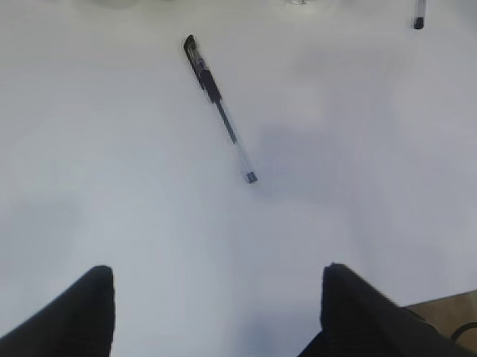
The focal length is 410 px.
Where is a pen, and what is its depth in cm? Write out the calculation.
Location: (204, 75)
Edges: (186, 38), (254, 181)
Span in pixels = sqrt((254 - 186)^2 + (181 - 38)^2) = 158 px
Real span ≈ 14.9 cm
Distance from the camera = focal length * real span / span in pixels = 410 * 14.9 / 158 = 38.7 cm
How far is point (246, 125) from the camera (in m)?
0.38
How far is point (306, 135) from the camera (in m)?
0.38
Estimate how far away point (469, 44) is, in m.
0.41
